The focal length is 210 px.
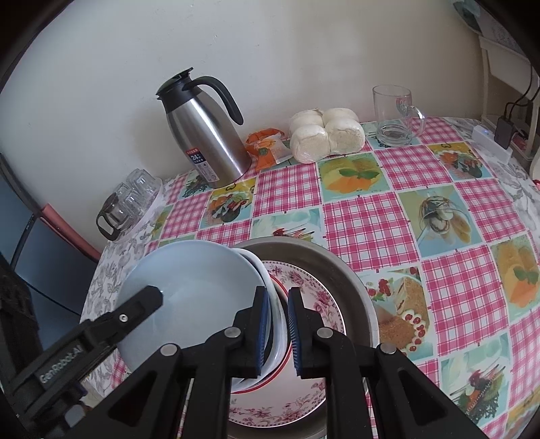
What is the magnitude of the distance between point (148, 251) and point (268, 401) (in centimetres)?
42.7

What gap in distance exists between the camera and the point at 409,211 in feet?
0.841

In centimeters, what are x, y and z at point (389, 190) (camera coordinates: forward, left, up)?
(28.7, -18.5, 7.5)

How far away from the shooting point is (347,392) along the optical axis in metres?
0.045

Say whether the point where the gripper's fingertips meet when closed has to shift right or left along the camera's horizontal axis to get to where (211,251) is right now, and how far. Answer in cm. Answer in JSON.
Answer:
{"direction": "left", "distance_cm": 4.8}

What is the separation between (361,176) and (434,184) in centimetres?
13.3

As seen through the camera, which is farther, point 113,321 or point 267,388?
point 267,388

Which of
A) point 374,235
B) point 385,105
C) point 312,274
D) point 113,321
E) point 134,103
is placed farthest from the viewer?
point 134,103

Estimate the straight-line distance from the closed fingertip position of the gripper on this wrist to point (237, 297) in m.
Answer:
0.029

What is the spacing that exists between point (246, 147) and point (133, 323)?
44.9 cm

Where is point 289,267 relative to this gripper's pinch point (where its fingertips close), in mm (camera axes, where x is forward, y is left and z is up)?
(85, -15, 6)

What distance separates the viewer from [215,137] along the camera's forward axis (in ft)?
1.234

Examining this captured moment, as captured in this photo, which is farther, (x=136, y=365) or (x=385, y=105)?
(x=385, y=105)

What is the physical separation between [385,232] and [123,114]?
2.456 ft

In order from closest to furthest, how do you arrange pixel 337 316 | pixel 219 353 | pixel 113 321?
pixel 219 353, pixel 113 321, pixel 337 316

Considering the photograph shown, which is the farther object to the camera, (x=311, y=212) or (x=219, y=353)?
(x=311, y=212)

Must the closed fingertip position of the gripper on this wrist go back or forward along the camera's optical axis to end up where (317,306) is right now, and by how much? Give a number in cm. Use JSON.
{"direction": "forward", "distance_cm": 6.9}

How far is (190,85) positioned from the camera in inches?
11.45

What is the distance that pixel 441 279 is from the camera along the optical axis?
0.190m

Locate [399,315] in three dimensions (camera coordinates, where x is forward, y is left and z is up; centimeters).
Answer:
(19.3, -14.3, -8.9)

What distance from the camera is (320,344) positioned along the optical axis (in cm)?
7.0

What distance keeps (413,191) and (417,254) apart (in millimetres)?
111

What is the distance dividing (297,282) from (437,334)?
0.179 m

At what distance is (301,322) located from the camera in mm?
84

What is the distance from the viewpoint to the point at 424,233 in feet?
0.752

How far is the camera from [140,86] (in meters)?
0.369

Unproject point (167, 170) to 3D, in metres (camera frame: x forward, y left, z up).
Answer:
(0.622, 0.367, 0.232)
